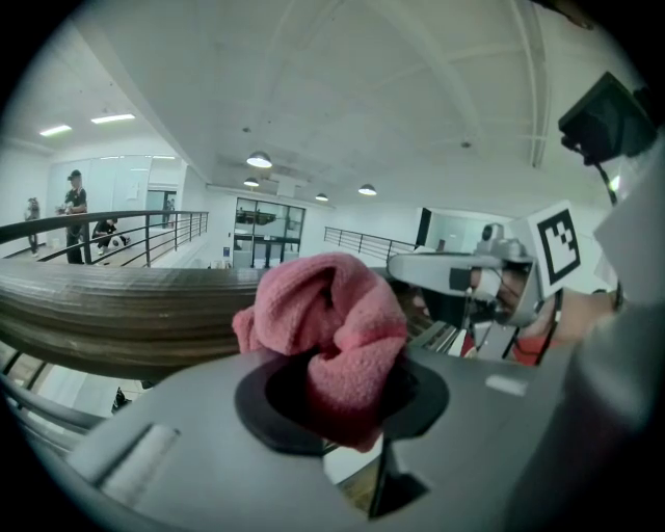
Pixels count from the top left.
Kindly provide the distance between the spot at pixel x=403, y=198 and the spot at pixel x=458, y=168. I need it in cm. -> 185.0 centimetres
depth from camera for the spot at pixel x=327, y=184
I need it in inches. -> 291.7 inches
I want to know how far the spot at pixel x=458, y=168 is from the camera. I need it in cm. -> 311.7 centimetres
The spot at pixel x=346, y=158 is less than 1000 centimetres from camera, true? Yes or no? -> yes
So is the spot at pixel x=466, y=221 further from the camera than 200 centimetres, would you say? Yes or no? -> yes
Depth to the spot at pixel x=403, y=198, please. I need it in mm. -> 4538 millimetres
